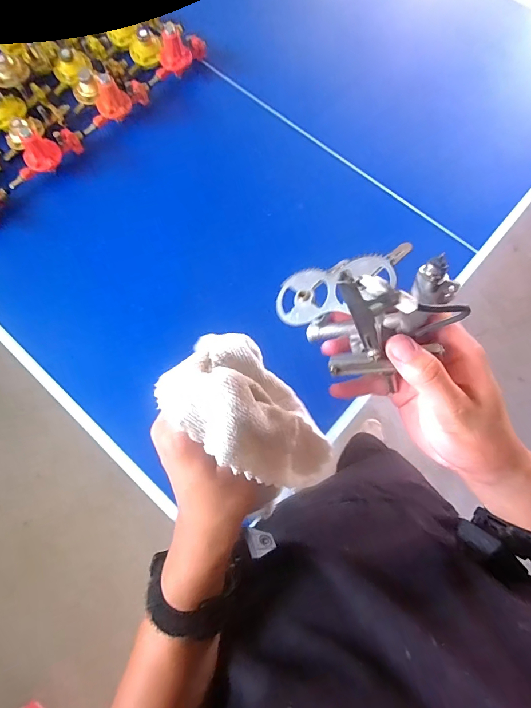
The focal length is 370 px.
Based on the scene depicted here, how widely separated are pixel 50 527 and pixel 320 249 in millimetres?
1385

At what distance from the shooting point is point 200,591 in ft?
0.886

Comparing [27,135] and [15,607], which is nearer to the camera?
[27,135]

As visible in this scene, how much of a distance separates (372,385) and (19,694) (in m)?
1.664

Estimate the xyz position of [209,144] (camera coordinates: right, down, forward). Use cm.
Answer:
(-14.1, -52.3, 92.8)

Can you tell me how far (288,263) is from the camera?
102.4 cm

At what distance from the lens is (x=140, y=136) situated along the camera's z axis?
87.2 cm

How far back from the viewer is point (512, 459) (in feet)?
0.803

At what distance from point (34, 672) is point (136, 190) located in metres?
1.567

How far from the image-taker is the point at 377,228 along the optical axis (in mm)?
877

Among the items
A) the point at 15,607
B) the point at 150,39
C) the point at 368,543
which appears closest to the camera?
the point at 368,543

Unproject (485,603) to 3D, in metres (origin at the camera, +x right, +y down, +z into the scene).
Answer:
(0.133, 0.151, 0.225)

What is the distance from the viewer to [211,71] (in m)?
0.868

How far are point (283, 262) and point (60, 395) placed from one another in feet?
2.112

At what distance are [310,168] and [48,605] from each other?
1644 millimetres

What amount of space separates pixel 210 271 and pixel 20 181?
0.473m

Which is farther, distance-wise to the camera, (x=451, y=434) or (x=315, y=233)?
(x=315, y=233)

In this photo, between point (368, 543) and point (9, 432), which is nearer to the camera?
point (368, 543)

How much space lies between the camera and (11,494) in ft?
4.673

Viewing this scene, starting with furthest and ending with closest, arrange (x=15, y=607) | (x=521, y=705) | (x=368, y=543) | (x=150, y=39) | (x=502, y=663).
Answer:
(x=15, y=607), (x=150, y=39), (x=368, y=543), (x=502, y=663), (x=521, y=705)

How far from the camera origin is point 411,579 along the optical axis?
24.6 cm

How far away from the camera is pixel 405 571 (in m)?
0.254

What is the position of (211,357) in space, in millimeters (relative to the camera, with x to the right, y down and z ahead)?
(-37, 2, 254)
